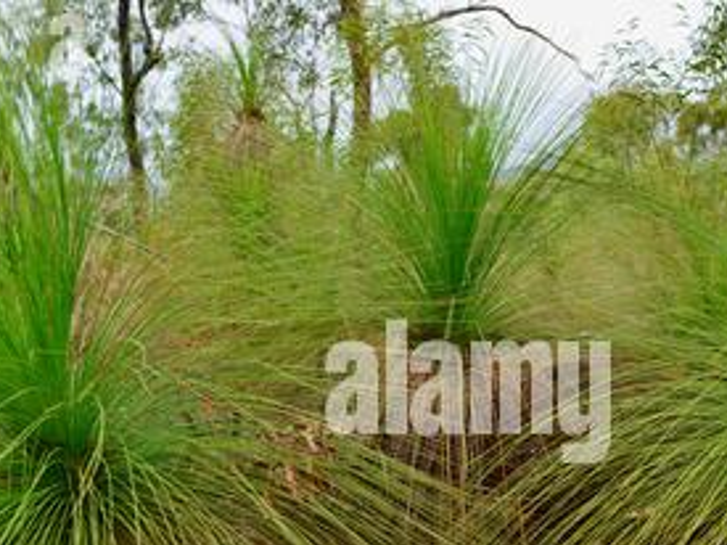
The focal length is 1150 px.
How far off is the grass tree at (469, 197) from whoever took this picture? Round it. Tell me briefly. Maybe 3.1 m.
